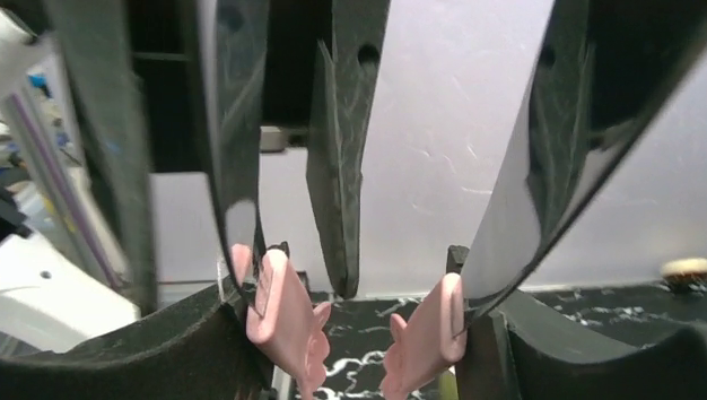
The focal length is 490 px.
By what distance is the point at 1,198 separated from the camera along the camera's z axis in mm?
384

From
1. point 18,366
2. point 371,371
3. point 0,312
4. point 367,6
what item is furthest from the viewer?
point 371,371

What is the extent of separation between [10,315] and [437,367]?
367mm

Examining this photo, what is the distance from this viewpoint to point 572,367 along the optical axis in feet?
0.176

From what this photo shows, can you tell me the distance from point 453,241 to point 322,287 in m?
0.217

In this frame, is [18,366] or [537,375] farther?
[537,375]

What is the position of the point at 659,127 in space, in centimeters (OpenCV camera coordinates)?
(40.5, -9.7, 61.6)

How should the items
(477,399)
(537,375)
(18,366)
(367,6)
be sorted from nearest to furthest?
(18,366) < (537,375) < (477,399) < (367,6)

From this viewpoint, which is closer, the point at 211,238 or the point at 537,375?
the point at 537,375

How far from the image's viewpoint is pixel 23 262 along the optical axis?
1.224 feet

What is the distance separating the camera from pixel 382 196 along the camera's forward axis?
2.249ft

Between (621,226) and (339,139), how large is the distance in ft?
2.228

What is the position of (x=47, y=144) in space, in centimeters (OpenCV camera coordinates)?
(-37.9, -7.0, 63.6)

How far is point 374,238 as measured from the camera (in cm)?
72.3

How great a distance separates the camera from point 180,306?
97 mm

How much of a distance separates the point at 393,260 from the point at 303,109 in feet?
1.866

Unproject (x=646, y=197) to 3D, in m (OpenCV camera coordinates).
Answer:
(0.423, -0.004, 0.673)

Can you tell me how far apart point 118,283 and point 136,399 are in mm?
739

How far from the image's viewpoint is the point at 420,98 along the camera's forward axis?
23.94 inches

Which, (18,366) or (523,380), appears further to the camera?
(523,380)

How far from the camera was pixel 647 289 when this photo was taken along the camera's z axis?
2.239 ft

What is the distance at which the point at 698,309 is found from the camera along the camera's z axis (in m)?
0.644

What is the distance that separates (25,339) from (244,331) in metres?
0.353
